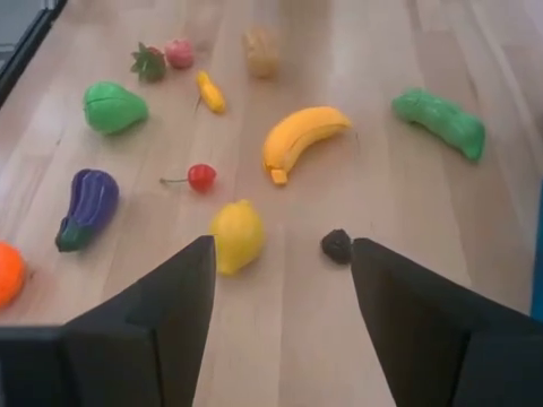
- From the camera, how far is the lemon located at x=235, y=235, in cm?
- 26.5 centimetres
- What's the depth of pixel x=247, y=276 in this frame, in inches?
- 11.4 inches
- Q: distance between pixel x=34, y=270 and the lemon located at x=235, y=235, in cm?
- 17.7 centimetres
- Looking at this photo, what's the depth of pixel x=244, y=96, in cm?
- 39.9 centimetres
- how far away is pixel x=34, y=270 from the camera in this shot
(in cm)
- 29.3 centimetres
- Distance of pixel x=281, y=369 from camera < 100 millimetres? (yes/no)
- no
